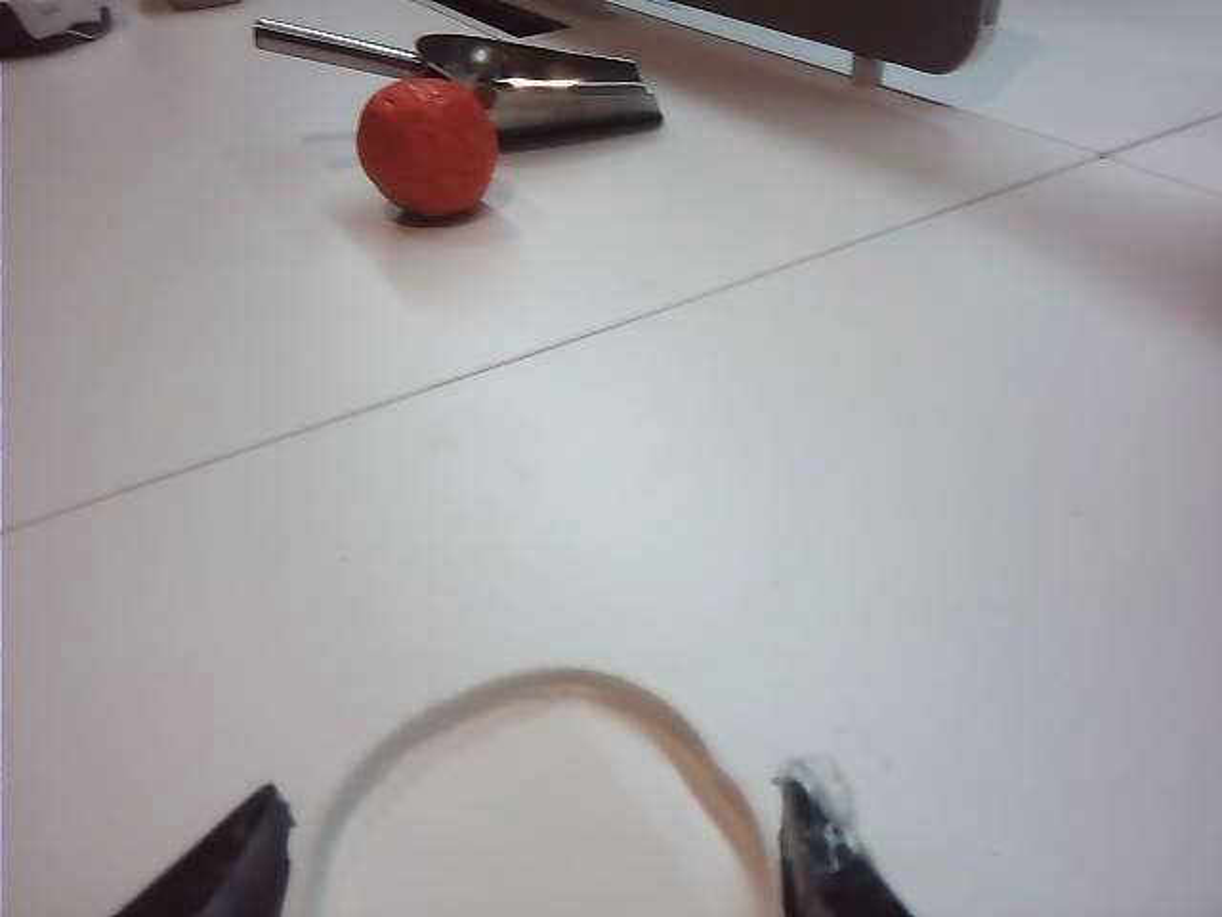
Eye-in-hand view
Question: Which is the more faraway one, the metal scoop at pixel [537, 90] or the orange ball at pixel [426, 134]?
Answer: The metal scoop lies farther out.

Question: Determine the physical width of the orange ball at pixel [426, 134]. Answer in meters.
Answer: I'd say 0.07m.

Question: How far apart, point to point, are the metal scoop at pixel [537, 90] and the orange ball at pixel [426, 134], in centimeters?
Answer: The distance is about 14cm.

